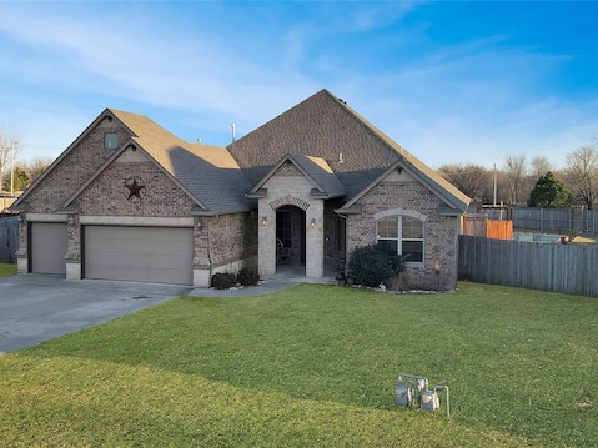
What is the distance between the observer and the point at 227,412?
291 inches

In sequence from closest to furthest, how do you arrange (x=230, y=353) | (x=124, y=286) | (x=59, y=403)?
(x=59, y=403)
(x=230, y=353)
(x=124, y=286)

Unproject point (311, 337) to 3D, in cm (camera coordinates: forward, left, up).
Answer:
(1148, -27, -249)

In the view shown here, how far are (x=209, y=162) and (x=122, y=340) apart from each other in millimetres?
12200

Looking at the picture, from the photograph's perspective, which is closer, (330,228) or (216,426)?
(216,426)

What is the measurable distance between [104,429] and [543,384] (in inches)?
269

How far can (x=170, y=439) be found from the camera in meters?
6.57

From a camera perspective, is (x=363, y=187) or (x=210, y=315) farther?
(x=363, y=187)

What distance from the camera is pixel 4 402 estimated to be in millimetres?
7719

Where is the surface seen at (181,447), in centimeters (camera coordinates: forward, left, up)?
(637, 145, -276)

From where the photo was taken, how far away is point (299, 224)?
23.2m

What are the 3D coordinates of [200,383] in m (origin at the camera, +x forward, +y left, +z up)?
(8.57, 1.64, -2.65)

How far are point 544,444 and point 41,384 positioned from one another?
754 cm

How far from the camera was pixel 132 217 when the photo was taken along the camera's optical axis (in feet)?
62.7

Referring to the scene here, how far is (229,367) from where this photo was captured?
9.39 metres

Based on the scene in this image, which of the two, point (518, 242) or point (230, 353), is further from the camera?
point (518, 242)

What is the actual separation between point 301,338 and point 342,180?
1268cm

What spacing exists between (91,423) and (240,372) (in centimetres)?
277

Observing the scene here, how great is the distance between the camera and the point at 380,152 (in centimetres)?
2364

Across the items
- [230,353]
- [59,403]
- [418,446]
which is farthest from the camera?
[230,353]

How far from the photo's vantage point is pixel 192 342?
11069mm

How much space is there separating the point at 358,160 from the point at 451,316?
1126 centimetres

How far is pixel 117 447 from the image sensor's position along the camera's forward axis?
637cm
